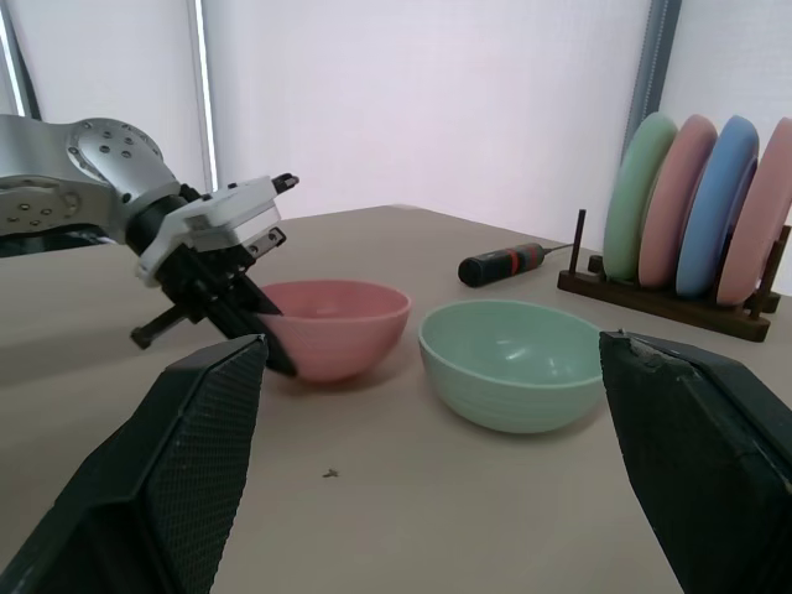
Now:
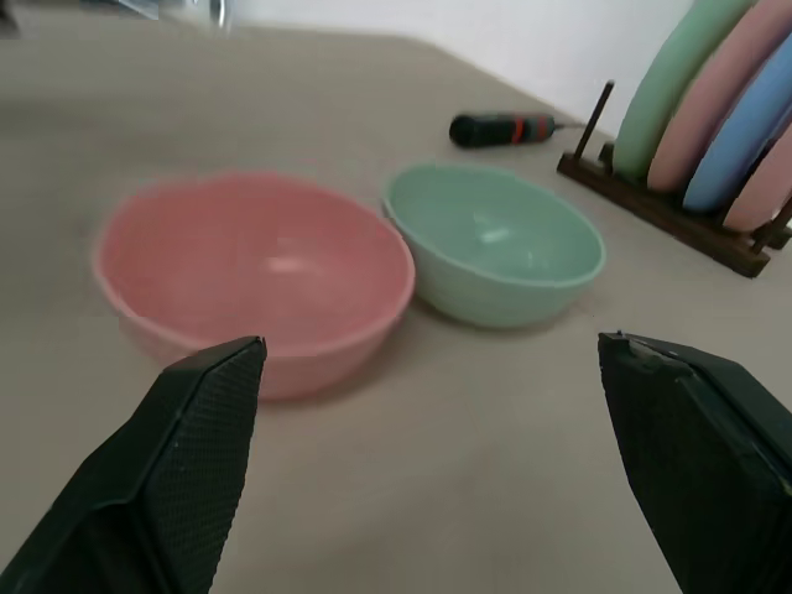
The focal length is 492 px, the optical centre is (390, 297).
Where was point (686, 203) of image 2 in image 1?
[679, 291]
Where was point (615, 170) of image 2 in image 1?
[609, 276]
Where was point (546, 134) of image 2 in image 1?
[538, 259]
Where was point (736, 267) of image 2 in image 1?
[742, 335]
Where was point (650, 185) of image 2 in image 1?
[642, 282]
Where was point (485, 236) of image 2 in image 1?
[511, 355]
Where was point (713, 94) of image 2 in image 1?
[667, 201]
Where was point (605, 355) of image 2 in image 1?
on the gripper
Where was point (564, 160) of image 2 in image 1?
[562, 277]
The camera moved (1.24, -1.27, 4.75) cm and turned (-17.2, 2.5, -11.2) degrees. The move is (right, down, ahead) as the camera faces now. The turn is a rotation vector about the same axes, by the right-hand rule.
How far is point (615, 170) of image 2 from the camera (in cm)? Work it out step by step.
Same point in image 1: (609, 276)
Lens distortion: small
Corrected for the turn = (609, 276) rotated by (17.2, -2.5, 11.2) degrees = (608, 168)
Parallax in x = 608 - 615 = -7 px, too small to triangulate
Depth by eye ≈ 47.8 cm
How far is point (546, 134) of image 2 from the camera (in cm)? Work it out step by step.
Same point in image 1: (538, 259)
Lens distortion: small
Corrected for the turn = (538, 259) rotated by (17.2, -2.5, 11.2) degrees = (543, 135)
Parallax in x = 543 - 546 = -3 px, too small to triangulate
Depth by eye ≈ 53.8 cm
